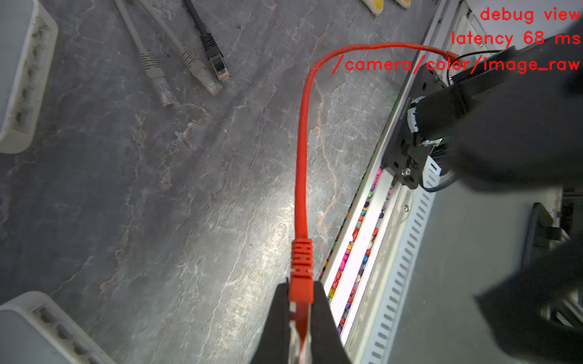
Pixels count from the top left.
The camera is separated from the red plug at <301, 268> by 8.2cm.
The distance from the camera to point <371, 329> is 25.7cm.
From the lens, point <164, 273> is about 17.4cm away.
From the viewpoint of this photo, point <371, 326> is 25.7cm away.
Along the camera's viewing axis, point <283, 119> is 23.1cm out.
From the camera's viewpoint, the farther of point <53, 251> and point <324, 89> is point <324, 89>.
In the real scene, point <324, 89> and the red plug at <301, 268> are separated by 22.7cm, point to point.
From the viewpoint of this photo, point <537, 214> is 45.7cm away.
